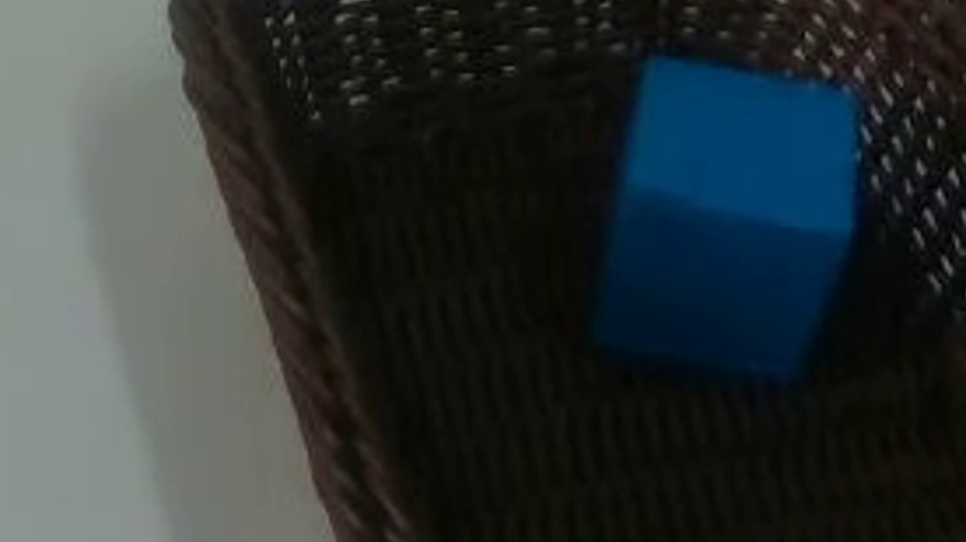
With the gripper opened to 3 cm, will the small blue block seen at (733, 204) fit between the fingers?
=> No
